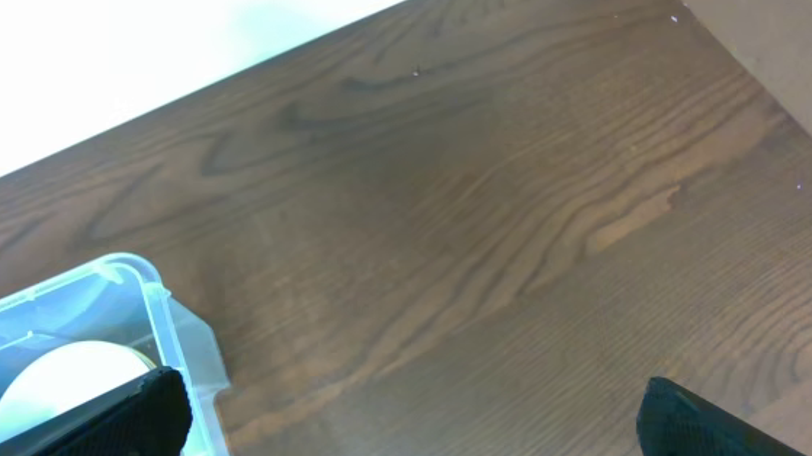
The container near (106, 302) is to the right of the end effector, true?
(A) Yes
(B) No
(B)

How far does the TCP still need to travel forward to reach the level of the container?
(A) 100 mm
(B) 203 mm
(B)

